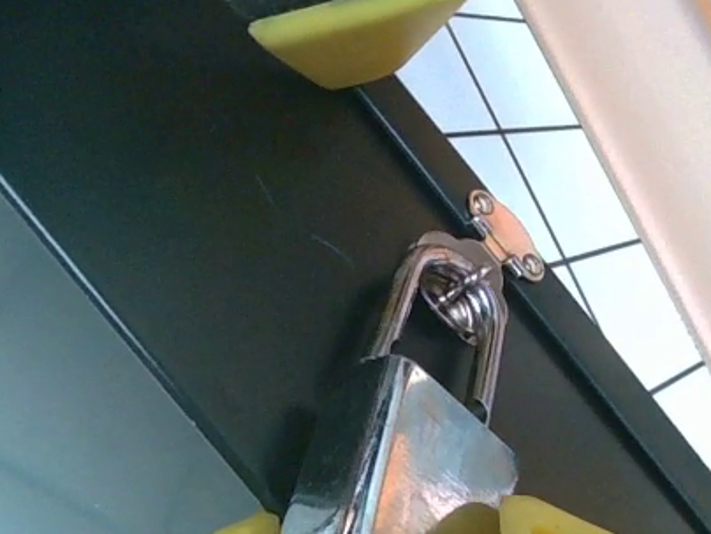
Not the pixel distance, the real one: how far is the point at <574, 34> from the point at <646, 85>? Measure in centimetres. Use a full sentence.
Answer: The point at <646, 85> lies at a distance from the point at <574, 34> of about 7.9 centimetres.
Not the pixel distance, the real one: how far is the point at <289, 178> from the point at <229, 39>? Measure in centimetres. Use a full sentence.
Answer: The point at <229, 39> lies at a distance from the point at <289, 178> of about 2.8 centimetres.
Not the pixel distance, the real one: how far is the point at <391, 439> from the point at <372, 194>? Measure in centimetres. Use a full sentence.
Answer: The point at <372, 194> lies at a distance from the point at <391, 439> of about 5.4 centimetres.
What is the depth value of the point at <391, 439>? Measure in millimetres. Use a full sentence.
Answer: Along the camera's viewing axis, the point at <391, 439> is 83 millimetres out.
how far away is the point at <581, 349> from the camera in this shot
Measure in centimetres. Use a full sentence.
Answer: The camera is separated from the point at <581, 349> by 13.9 centimetres.
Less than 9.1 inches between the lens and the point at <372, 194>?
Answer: yep
